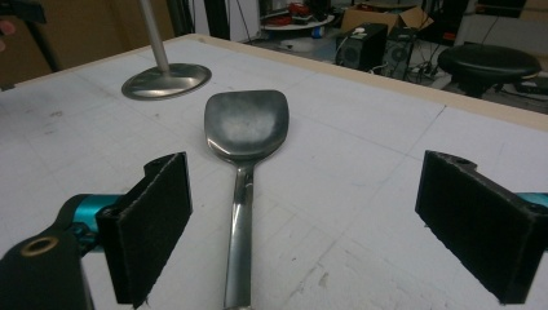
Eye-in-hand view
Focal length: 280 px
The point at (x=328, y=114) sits 35.7 cm from the camera.
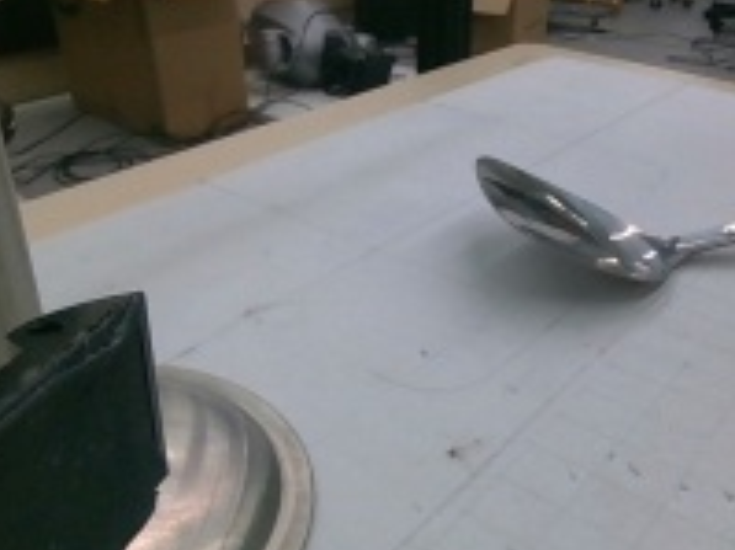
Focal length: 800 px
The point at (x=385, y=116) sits 56.5 cm from the camera.
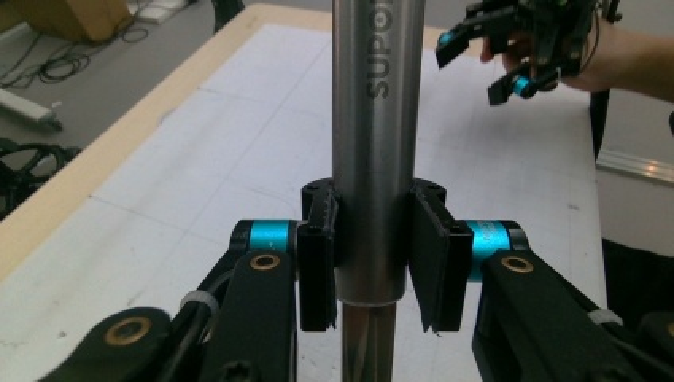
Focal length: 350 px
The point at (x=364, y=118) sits 8.6 cm from the camera.
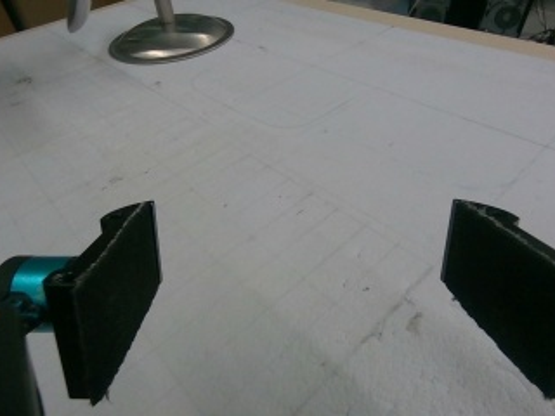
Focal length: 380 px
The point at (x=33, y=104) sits 34.3 cm from the camera.
